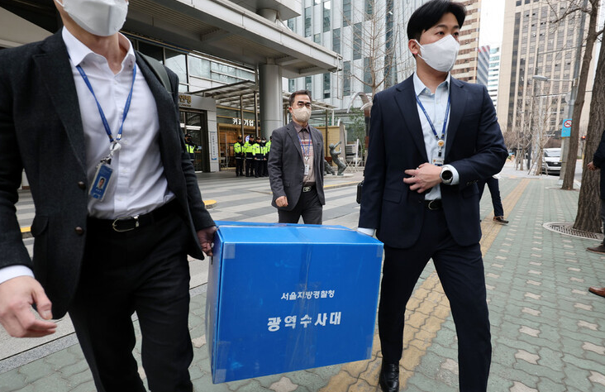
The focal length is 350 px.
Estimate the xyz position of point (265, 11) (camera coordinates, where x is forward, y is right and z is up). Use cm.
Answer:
(1660, -161, 844)

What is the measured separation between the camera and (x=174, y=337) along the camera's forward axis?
1359 millimetres

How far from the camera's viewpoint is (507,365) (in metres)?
2.43

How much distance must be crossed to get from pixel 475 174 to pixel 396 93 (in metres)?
0.62

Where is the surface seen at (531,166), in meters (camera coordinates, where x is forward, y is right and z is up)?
(29.45, 19.93, 2.51)

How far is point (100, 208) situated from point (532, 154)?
35.4m

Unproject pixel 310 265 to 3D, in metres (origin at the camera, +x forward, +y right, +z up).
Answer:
(1.48, 0.04, -0.30)

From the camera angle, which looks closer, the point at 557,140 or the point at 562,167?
the point at 562,167

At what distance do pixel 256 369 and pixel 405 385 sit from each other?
122cm

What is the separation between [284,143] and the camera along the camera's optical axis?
3.74 metres

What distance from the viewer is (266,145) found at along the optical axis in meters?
16.5

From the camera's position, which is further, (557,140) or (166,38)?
(557,140)

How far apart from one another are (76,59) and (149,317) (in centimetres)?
97

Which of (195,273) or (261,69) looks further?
(261,69)

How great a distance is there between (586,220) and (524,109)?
27.9m

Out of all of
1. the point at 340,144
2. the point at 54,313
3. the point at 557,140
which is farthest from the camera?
the point at 557,140

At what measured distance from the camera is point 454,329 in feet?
9.72

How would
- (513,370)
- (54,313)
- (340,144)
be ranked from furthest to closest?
(340,144) → (513,370) → (54,313)

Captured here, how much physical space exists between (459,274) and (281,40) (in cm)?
1427

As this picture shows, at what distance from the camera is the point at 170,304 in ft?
4.52

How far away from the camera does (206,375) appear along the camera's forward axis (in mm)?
2379

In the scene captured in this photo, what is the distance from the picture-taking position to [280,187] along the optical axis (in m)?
3.67

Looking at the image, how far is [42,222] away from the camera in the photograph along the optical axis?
1.23 m
